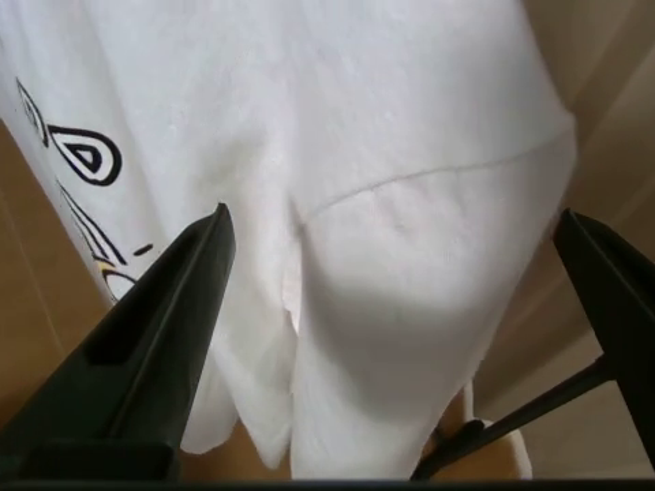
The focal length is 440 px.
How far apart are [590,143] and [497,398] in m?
0.727

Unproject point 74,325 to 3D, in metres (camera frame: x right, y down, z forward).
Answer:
(-0.610, 0.193, 1.103)

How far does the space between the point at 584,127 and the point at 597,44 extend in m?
0.109

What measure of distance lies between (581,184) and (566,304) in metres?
0.272

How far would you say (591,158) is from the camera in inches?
23.75

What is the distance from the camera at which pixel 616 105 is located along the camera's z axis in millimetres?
535

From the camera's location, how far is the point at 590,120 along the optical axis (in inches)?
22.42

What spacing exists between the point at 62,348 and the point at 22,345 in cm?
8.6

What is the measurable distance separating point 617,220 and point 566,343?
0.271 meters

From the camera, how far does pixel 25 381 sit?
101.6 centimetres

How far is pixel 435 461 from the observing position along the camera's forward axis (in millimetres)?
992

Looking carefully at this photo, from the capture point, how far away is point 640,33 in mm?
478

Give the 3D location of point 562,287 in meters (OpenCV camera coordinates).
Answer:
(0.458, 0.081, 0.818)

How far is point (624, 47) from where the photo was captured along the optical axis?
494mm

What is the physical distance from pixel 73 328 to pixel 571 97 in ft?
3.783

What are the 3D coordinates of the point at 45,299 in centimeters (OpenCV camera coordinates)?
(-69.5, 13.4, 113.3)

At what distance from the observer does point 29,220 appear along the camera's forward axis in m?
1.259

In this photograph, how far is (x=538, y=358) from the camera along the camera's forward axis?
899 millimetres
